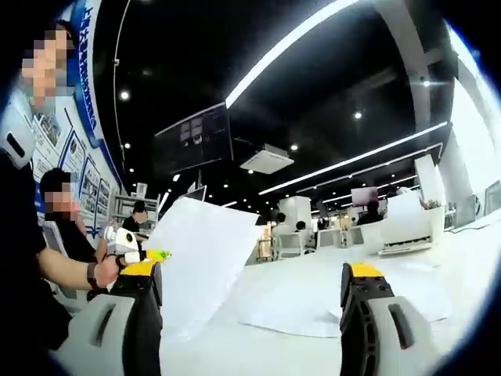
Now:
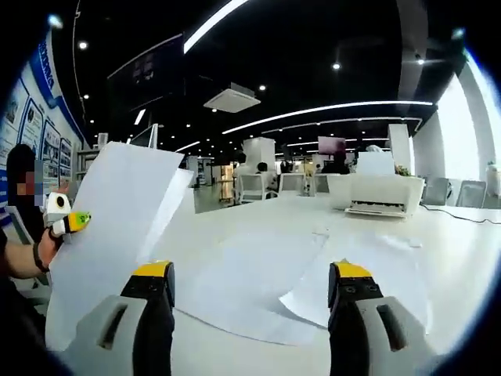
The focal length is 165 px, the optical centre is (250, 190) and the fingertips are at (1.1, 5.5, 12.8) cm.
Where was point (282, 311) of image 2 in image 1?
[329, 318]
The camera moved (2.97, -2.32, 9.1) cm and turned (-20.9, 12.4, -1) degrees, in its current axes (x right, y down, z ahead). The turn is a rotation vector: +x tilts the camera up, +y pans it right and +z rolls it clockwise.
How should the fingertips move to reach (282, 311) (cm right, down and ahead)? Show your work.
In image 1: (329, 318)
Lens distortion: too large to triangulate
Depth ≈ 14.6 cm
Right of the camera ≈ 3.5 cm
Down from the camera ≈ 13.5 cm
From the fingertips = (right, down, depth) − fingertips = (3.5, 13.5, 14.6) − (1.1, 5.5, 12.8) = (2.4, 8.0, 1.8) cm
Would closing now pinch that exact spot? no
